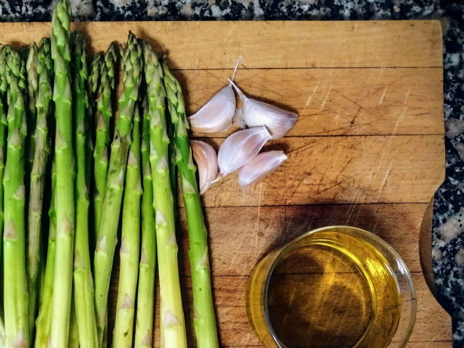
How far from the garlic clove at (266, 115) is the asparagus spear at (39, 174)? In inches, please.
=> The Euclidean distance from the asparagus spear at (39, 174) to the garlic clove at (266, 115) measures 4.8 inches.
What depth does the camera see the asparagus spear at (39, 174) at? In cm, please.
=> The z-distance from the camera to the asparagus spear at (39, 174) is 32.1 centimetres.
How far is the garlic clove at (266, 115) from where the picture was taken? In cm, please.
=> Looking through the camera, the garlic clove at (266, 115) is about 34.4 centimetres away.
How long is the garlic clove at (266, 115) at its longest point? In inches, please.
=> The span of the garlic clove at (266, 115) along its longest direction is 1.7 inches.
